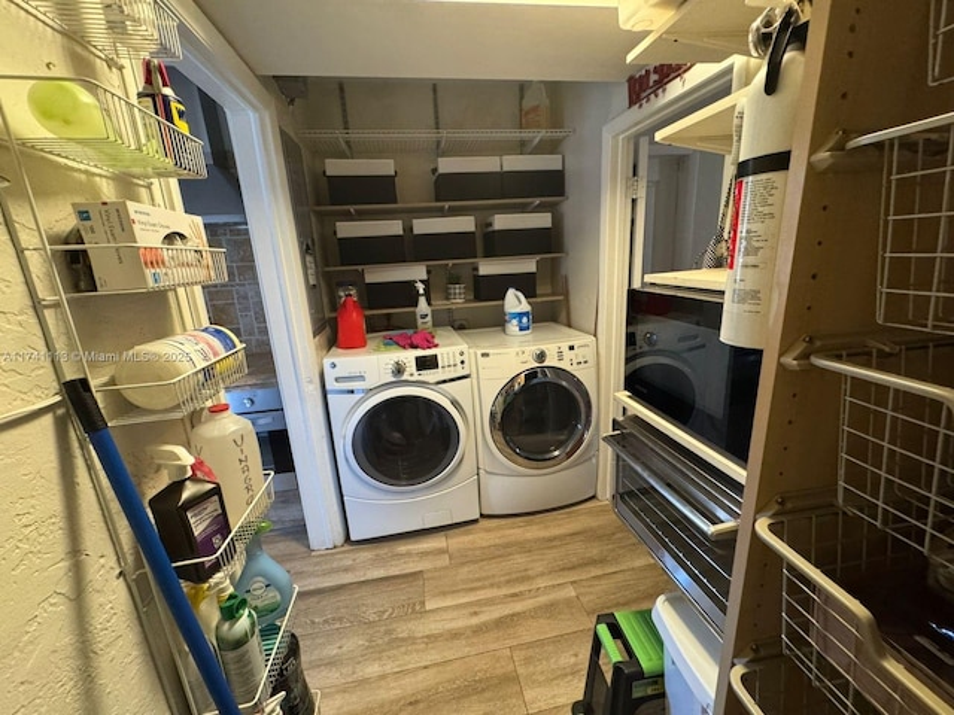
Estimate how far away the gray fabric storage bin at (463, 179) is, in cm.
230.9
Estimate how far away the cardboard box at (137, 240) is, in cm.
63.9
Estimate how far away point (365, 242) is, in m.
2.260
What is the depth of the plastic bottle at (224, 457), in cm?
88.0
